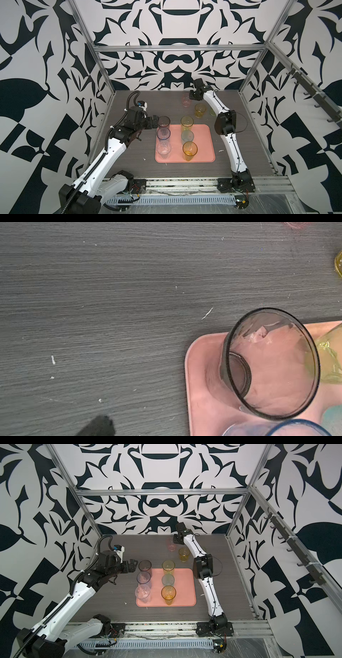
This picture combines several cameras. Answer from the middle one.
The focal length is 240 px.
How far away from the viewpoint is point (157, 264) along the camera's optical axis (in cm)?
35.5

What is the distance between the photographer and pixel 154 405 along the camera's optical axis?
31.1cm

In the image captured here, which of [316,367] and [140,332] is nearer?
[316,367]

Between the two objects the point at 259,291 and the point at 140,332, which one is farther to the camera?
the point at 259,291

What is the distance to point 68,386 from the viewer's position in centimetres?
31.2

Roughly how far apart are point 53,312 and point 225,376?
0.762ft

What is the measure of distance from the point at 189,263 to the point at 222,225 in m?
0.093

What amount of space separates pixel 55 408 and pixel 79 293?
0.124 metres

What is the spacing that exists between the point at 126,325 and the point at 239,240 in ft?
0.710

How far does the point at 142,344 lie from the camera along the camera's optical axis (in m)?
0.327

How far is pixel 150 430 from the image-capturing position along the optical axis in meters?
0.305

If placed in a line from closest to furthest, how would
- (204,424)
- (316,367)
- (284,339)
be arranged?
(316,367) < (284,339) < (204,424)

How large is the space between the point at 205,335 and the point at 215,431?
4.23 inches

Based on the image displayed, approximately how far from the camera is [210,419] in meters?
0.309

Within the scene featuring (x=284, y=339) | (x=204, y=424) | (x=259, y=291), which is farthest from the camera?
(x=259, y=291)

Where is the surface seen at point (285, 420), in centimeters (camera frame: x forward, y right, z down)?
(17.7, 8.6, 6.4)

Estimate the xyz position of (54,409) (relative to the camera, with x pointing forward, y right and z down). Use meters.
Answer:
(0.306, -0.116, 0.076)

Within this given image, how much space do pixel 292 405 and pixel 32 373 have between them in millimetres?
272

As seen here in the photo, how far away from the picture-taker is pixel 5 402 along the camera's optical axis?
1.001ft

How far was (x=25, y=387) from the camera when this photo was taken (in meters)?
0.309

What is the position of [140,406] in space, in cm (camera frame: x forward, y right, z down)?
(31.0, -3.1, 8.1)

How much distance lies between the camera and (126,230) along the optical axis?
36.3 centimetres

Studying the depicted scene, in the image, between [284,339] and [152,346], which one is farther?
[152,346]
